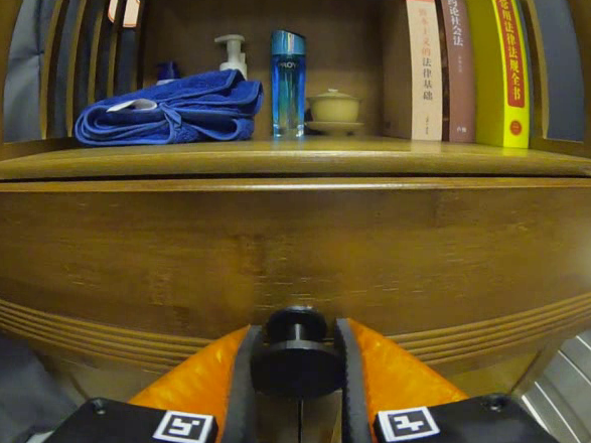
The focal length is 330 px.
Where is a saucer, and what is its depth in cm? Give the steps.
Location: (336, 129)
Endpoints: (308, 127), (357, 127)
Span in pixels = 357 - 308 = 49 px
Actual span: about 7.0 cm
Depth = focal length * actual span / span in pixels = 330 * 7.0 / 49 = 47.1 cm
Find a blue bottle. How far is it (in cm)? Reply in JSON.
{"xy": [288, 84], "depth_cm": 45.4}
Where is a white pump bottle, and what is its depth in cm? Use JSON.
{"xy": [232, 53], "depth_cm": 46.1}
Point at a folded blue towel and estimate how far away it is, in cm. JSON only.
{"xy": [170, 111], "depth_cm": 26.8}
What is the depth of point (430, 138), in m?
0.363
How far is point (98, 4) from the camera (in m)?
0.316
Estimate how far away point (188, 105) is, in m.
0.286
